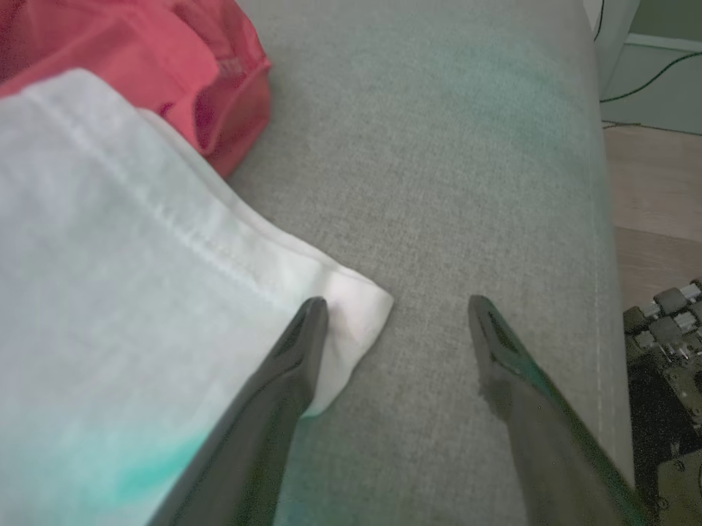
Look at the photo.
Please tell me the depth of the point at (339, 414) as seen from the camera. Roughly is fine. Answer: 9 cm
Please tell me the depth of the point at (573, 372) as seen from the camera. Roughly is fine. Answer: 10 cm
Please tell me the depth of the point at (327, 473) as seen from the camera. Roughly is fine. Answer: 8 cm
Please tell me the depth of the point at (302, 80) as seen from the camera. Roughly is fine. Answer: 18 cm
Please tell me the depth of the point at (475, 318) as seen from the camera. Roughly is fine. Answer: 9 cm
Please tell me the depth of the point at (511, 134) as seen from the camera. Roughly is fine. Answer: 16 cm
